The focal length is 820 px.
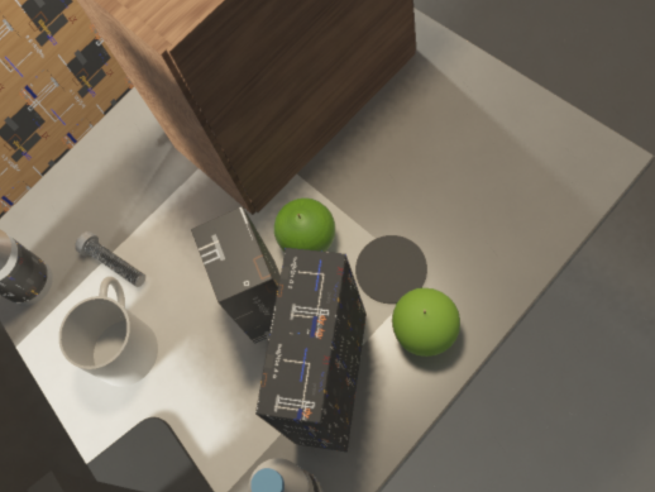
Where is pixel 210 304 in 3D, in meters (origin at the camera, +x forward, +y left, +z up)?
(1.023, 0.146, -0.073)

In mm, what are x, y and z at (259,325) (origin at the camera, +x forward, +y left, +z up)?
(944, 78, -92)

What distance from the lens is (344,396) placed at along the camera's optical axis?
0.873m

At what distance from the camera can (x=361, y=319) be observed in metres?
0.944

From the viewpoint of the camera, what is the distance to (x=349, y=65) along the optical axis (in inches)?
38.88

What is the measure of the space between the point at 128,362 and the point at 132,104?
1.298ft

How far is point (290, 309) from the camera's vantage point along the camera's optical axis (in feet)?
2.563

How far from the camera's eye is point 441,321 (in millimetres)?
906

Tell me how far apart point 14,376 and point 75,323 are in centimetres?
11.0

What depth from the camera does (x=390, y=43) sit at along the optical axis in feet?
3.387

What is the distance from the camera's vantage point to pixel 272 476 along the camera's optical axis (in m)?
0.770

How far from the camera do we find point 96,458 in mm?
963
